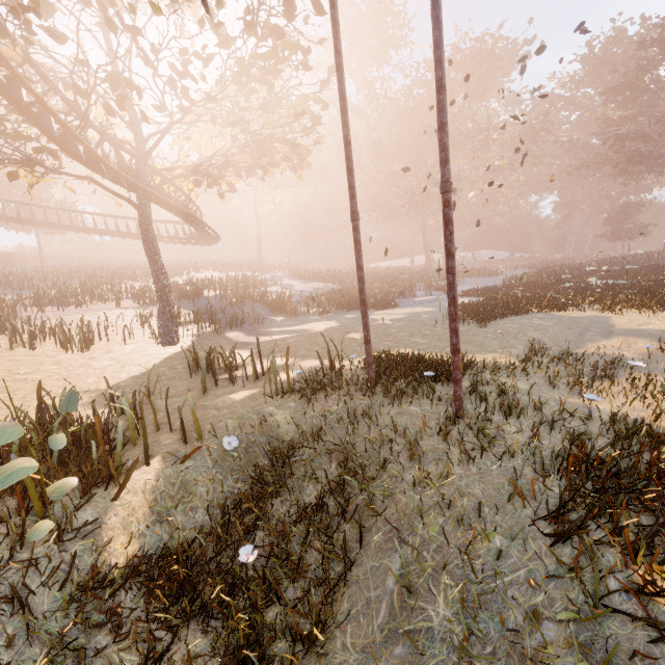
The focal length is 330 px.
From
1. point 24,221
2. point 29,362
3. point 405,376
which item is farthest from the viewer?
point 24,221

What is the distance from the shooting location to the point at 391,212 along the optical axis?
4938 cm

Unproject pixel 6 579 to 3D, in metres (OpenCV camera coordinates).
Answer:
(-3.31, 2.51, 3.38)

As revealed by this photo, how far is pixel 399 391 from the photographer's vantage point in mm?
6613

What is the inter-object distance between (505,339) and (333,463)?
336 inches

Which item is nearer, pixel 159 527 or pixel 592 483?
pixel 592 483

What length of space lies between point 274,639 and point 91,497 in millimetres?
2696

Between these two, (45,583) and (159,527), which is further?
(159,527)

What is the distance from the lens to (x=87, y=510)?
4.27 metres

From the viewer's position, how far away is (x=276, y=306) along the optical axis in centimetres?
2231

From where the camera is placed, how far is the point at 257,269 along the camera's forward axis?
4278 centimetres

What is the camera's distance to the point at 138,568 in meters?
4.14

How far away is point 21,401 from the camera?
30.6 feet

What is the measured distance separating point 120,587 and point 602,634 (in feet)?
15.1

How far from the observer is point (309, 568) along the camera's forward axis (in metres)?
4.22

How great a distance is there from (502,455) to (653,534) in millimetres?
1560

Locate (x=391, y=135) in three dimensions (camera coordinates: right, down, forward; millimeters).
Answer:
(8177, -27426, 46312)

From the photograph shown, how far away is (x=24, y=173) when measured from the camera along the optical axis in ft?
50.0

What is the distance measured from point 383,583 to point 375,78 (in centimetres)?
6325

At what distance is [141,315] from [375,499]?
16.4 meters

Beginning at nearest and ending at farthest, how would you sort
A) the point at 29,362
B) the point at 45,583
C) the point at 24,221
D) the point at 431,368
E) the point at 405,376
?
1. the point at 45,583
2. the point at 431,368
3. the point at 405,376
4. the point at 29,362
5. the point at 24,221

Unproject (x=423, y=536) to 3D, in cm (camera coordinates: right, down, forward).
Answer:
(103, 232, 378)

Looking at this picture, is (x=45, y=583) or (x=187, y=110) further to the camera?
(x=187, y=110)
